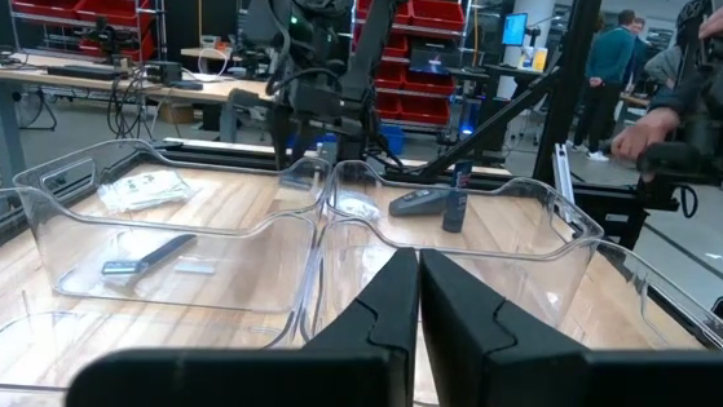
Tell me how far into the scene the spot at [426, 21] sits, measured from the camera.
The depth is 355 centimetres.

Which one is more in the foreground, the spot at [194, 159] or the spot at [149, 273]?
Pretty sure it's the spot at [149, 273].

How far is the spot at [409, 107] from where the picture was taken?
It's 411 centimetres away.

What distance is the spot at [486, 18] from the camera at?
375 centimetres.

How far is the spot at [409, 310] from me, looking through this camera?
The camera is 7 centimetres from the spot at [409, 310].

